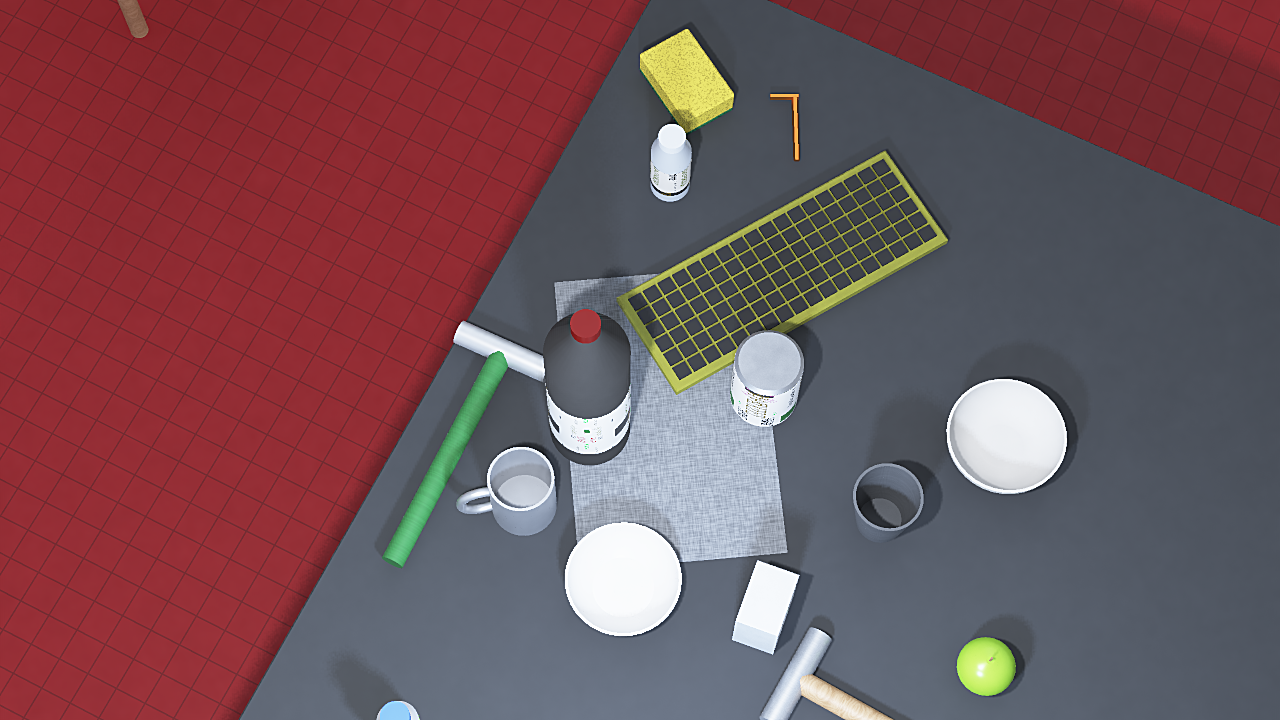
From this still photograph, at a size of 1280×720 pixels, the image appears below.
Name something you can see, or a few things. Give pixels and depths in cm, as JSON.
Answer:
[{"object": "bottle", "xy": [588, 387], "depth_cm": 221.8}, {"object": "keyboard", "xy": [781, 270], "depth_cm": 250.6}]

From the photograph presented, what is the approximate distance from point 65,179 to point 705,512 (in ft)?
4.83

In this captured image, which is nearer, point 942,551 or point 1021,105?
point 942,551

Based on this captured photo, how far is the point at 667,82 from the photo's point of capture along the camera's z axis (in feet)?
8.41

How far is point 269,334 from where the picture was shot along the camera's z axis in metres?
3.36

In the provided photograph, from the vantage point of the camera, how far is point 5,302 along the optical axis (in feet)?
11.08

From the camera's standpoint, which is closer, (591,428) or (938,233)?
(591,428)

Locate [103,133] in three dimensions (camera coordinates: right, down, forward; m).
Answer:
(-0.834, -0.352, 3.478)

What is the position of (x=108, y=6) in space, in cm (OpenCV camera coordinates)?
(-84.5, -56.2, 355.7)

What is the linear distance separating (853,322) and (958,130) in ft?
0.89

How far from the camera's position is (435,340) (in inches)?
132.32

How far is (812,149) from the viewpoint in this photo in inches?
101.50

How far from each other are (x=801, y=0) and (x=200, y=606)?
1.33 metres

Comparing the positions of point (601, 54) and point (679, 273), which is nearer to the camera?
point (679, 273)

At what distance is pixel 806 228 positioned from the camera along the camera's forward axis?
252.4cm

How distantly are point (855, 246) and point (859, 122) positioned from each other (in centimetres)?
16.4

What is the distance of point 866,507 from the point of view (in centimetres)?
242.3

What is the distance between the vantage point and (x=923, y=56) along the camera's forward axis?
3536 mm
